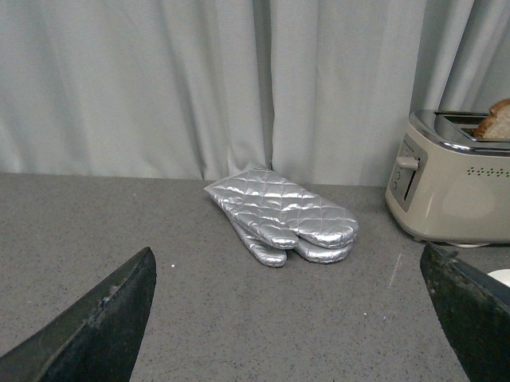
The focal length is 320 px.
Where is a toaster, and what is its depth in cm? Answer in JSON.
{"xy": [449, 187], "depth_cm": 46.6}
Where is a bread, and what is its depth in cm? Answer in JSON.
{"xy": [495, 127], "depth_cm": 46.4}
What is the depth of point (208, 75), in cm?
58.5
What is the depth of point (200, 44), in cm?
55.6
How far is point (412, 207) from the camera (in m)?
0.515
